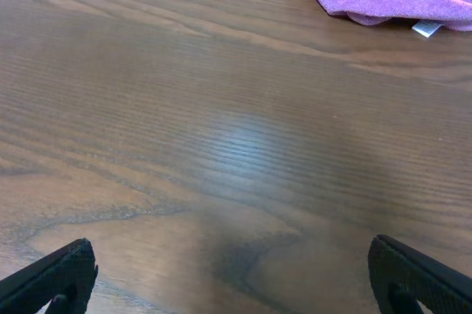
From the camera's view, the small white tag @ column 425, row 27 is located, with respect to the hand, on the right.
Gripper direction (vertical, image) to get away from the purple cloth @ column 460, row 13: down.
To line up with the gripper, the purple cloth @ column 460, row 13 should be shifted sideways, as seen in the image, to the left.
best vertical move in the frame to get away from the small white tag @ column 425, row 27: down
